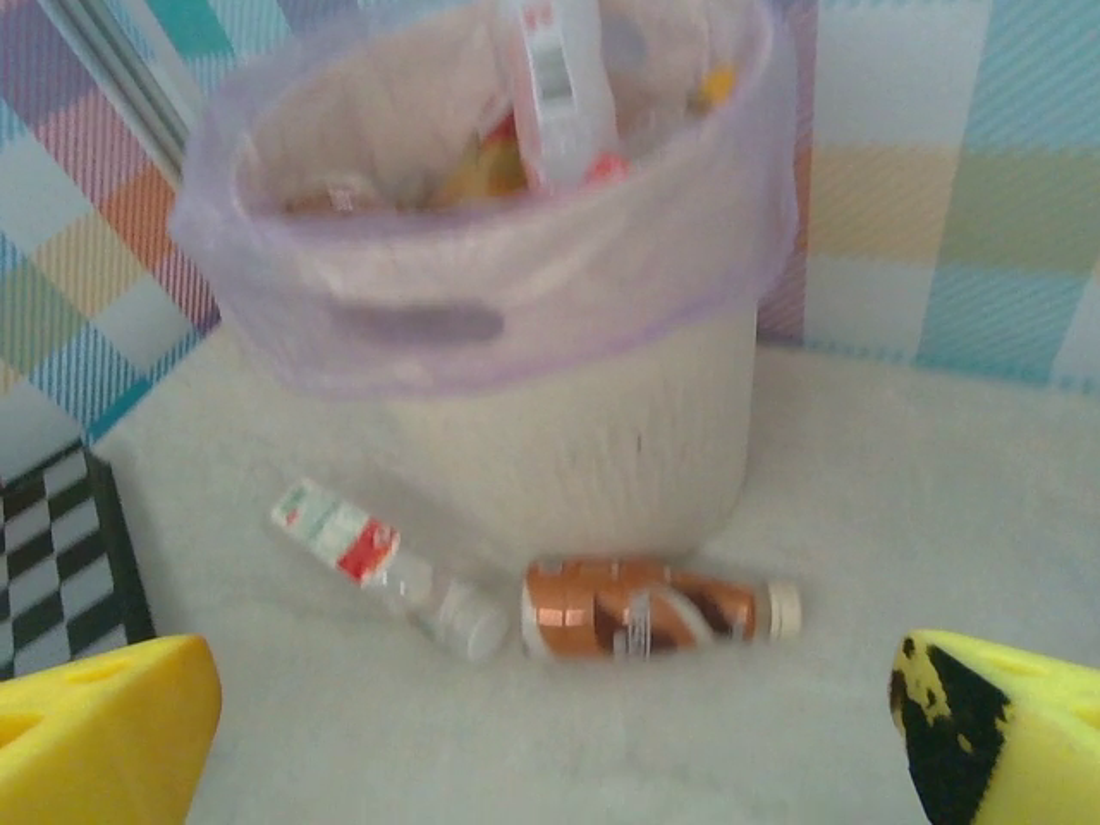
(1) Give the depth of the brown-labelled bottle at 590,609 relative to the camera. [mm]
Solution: 389 millimetres.
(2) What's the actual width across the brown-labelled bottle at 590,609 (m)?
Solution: 0.053 metres.
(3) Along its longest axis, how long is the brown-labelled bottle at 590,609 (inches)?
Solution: 6.4 inches.
